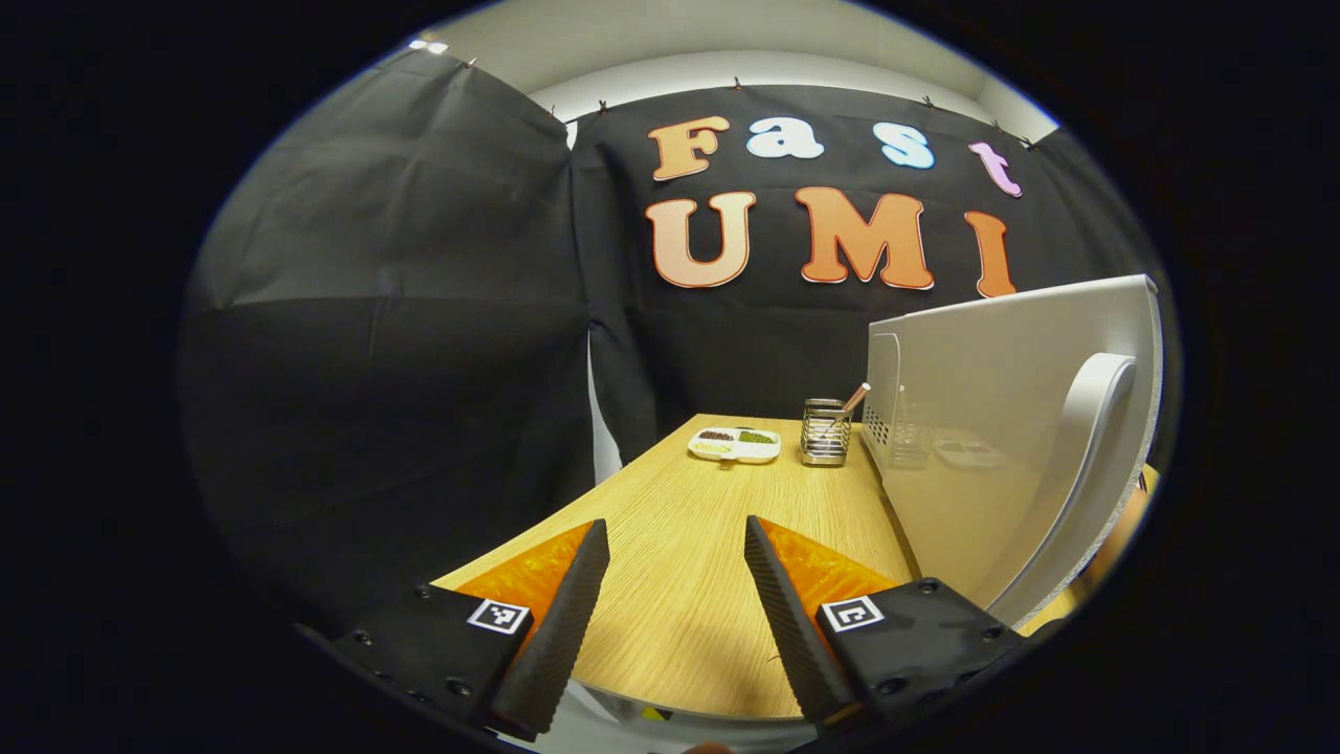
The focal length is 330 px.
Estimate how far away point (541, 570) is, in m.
0.09
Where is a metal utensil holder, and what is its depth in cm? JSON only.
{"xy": [825, 431], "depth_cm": 50.4}
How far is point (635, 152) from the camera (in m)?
0.87
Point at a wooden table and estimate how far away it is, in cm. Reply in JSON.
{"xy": [691, 545], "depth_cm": 28.1}
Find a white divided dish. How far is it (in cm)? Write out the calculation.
Location: (735, 444)
Edges: (689, 441), (780, 448)
Apparent span = sqrt((780 - 689)^2 + (448 - 441)^2) = 91 px
Actual span: about 16.2 cm
Distance from the camera = focal length * actual span / apparent span = 330 * 16.2 / 91 = 58.7 cm
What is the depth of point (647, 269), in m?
0.94
